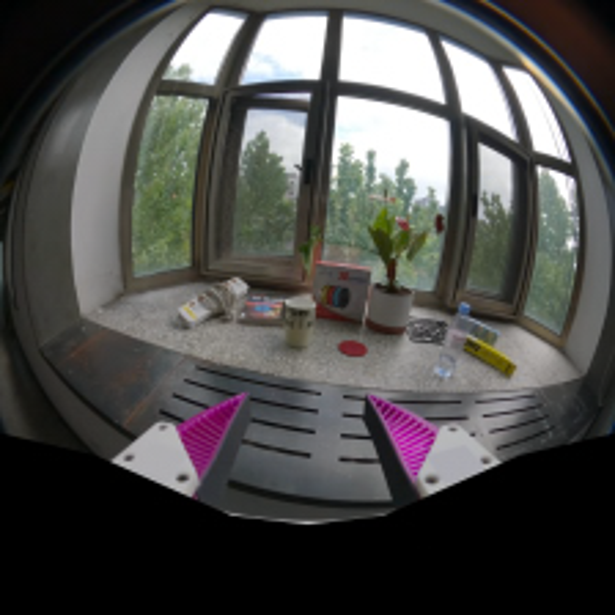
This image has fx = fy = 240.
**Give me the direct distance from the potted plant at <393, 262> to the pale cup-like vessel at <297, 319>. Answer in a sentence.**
Measured point to point, the potted plant at <393, 262> and the pale cup-like vessel at <297, 319> are 428 mm apart.

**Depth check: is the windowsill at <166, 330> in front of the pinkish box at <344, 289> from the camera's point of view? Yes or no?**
Yes.

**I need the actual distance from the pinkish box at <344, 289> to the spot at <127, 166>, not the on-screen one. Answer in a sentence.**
The direct distance between the pinkish box at <344, 289> and the spot at <127, 166> works out to 1161 mm.

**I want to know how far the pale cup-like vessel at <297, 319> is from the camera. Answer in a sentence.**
The pale cup-like vessel at <297, 319> appears at a camera distance of 668 mm.

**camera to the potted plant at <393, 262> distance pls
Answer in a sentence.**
The range from the camera to the potted plant at <393, 262> is 830 mm.

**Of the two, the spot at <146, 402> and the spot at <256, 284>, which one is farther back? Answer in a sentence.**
In terms of distance to the camera, between the spot at <146, 402> and the spot at <256, 284> the larger belongs to the spot at <256, 284>.

